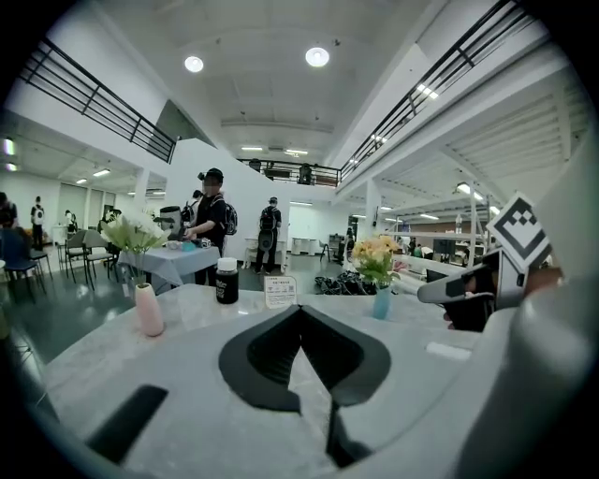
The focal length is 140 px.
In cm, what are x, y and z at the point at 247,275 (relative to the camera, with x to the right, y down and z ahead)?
(-105.0, 79.7, 270.1)

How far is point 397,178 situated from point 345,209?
8.691 feet

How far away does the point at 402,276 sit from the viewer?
2.484 m

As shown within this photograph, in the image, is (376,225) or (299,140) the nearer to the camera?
(376,225)

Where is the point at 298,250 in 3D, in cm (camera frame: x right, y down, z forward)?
(-6.3, 54.8, 542.1)

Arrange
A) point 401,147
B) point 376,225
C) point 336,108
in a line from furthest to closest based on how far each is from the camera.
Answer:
point 336,108 > point 376,225 > point 401,147

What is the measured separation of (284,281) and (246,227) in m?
3.060

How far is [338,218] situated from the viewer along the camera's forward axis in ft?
18.386

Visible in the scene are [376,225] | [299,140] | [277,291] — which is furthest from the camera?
[299,140]

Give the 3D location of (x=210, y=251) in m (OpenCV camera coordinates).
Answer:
(-0.911, 0.154, 1.297)

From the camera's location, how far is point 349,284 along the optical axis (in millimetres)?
2339

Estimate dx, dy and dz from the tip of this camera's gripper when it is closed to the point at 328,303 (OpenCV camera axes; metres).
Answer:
(0.107, 0.222, 0.429)

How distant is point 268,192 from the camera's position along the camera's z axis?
349.2 cm

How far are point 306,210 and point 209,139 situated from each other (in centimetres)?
486.2

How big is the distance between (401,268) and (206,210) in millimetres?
3897

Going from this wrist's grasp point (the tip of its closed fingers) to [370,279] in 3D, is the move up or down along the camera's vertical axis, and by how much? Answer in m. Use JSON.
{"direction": "down", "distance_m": 0.092}

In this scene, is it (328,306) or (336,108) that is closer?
(328,306)

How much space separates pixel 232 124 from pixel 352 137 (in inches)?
196.47

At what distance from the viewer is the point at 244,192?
3.327 meters

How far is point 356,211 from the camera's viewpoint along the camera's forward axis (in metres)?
5.571

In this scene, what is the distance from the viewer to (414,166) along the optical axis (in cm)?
233.4

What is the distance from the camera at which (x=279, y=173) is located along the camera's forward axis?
4945 mm

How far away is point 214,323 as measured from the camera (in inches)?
13.00

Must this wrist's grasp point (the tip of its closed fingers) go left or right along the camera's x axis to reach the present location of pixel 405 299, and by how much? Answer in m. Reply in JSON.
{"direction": "right", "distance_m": 0.512}

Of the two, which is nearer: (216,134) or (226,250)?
(226,250)

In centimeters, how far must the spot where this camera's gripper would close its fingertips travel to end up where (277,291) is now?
40.4

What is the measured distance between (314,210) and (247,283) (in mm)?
4024
